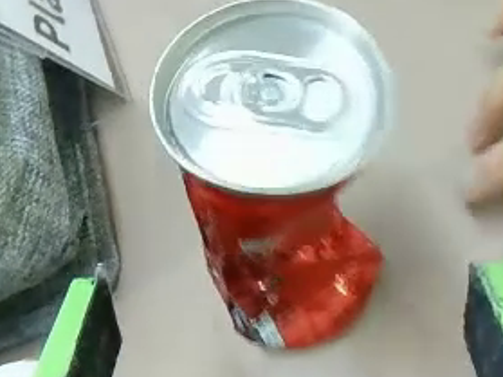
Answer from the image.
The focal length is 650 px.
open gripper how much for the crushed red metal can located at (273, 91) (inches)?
About 1.8 inches

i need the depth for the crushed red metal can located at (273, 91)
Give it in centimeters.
About 14.2 centimeters

